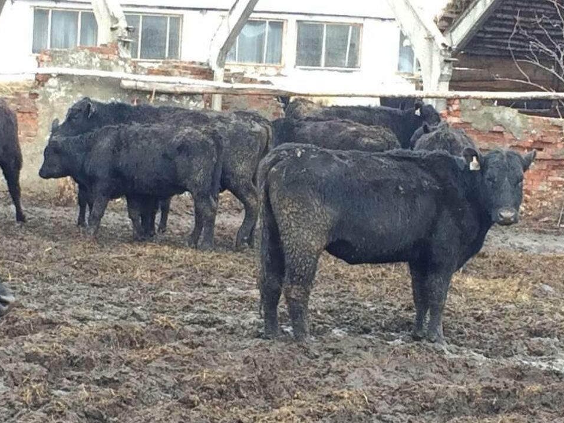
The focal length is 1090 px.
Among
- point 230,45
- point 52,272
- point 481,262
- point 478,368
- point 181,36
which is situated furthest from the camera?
point 181,36

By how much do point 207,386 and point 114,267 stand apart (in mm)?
4318

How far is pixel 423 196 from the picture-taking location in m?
8.41

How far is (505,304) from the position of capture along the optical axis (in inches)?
396

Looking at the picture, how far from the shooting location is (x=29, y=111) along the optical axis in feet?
55.1

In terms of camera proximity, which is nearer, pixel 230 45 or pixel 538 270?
pixel 538 270

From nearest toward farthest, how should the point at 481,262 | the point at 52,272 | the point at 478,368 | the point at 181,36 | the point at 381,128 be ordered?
the point at 478,368
the point at 52,272
the point at 481,262
the point at 381,128
the point at 181,36

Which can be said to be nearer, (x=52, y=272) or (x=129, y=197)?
(x=52, y=272)

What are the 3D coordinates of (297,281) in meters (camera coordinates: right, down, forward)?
(0.12, 0.51, 7.95)

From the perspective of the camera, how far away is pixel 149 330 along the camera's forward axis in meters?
8.03

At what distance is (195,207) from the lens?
12.6 m

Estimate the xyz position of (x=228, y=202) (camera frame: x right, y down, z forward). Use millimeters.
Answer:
(-834, -133, 16966)

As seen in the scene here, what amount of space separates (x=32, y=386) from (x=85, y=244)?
18.9ft

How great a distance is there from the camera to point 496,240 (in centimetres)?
1454

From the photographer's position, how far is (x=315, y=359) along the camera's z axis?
7.57 meters

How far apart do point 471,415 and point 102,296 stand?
13.0 feet

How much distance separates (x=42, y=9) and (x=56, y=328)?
24.0 meters

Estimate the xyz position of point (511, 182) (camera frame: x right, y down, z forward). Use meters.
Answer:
(1.88, -0.23, 8.93)

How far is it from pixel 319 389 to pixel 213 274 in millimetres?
4110

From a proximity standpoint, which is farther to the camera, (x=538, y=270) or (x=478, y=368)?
(x=538, y=270)

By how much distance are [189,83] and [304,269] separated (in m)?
10.1

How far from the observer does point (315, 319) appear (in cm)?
900

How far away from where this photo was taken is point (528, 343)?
858cm
